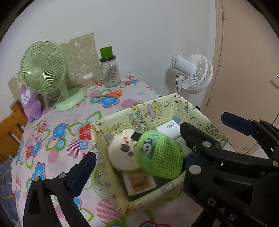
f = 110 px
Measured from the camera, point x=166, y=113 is 0.245 m away.
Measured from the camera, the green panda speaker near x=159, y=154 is 0.155 m away.
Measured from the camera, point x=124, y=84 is 0.488 m away.
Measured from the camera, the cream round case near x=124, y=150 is 0.169 m away.
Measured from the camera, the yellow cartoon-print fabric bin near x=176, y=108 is 0.239 m away.
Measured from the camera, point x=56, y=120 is 0.347 m away.
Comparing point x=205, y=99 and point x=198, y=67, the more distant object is point x=205, y=99.
